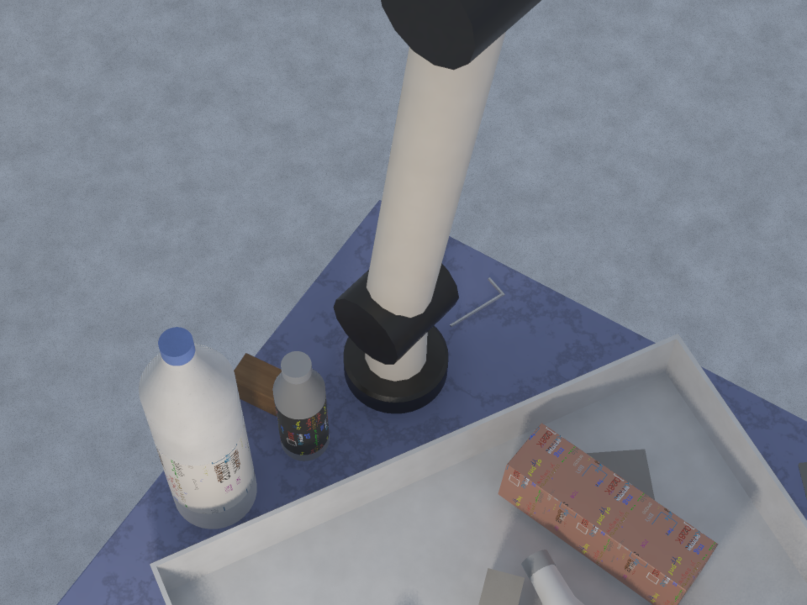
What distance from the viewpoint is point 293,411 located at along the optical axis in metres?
1.34

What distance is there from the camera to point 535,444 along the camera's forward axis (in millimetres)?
1361

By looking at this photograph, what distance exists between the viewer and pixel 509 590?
129.9cm

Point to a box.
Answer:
(605, 518)

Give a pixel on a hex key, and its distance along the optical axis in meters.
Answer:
(482, 306), 1.535 meters

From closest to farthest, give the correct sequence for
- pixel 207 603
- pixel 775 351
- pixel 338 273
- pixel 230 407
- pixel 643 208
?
1. pixel 230 407
2. pixel 207 603
3. pixel 338 273
4. pixel 775 351
5. pixel 643 208

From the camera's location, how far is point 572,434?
1451 millimetres

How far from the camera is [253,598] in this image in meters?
1.35

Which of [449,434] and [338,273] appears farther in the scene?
[338,273]

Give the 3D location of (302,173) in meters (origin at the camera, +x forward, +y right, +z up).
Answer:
(2.494, -0.189, 0.241)

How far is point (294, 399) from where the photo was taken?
1.33m

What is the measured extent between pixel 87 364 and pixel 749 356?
44.55 inches

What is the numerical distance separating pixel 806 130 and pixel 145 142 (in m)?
1.26

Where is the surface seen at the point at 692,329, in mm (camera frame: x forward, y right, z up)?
(2322, 501, -47)

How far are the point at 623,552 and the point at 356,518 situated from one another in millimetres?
278

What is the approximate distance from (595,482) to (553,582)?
0.355 ft

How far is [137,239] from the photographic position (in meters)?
2.41

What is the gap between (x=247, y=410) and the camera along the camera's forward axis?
1466 millimetres

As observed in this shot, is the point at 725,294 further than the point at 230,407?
Yes
